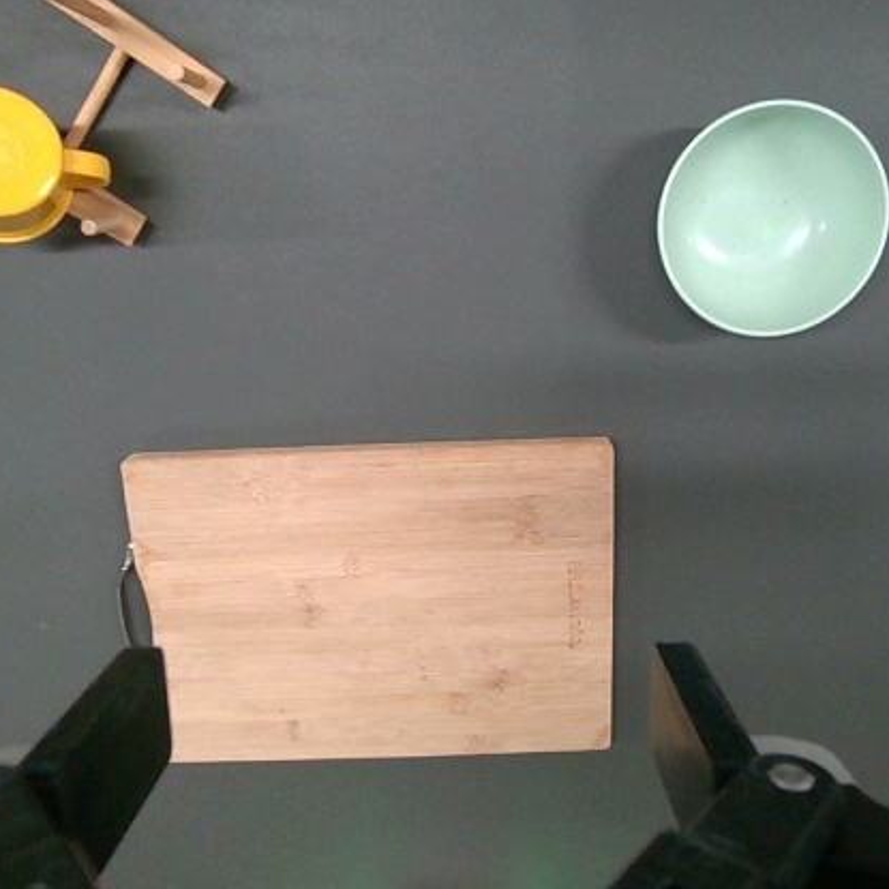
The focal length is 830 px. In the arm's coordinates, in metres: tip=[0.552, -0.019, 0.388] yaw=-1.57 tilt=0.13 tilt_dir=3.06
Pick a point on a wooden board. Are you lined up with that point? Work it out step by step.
Wooden board: pixel (360, 600)
Going straight down, the gripper lands at: (455, 348)
Gap right in the image ≈ -0.069 m
Gap up in the image ≈ -0.177 m
Image right, in the arm's axes = (cos(yaw), sin(yaw)) = (cos(-1.57), sin(-1.57)) = (0.001, -1.000)
Image up, in the arm's axes = (-sin(yaw), cos(yaw)) = (1.000, 0.001)
Move = gap right · image right + gap up · image up = -0.069 · (0.001, -1.000) + (-0.177) · (1.000, 0.001) = (-0.177, 0.069) m
New position = tip + move = (0.552, -0.019) + (-0.177, 0.069) = (0.375, 0.050) m
Distance to move = √((-0.177)² + 0.069²) = 0.190 m
Lined up (within 0.02 m)? 0.190 ≥ 0.02, so no
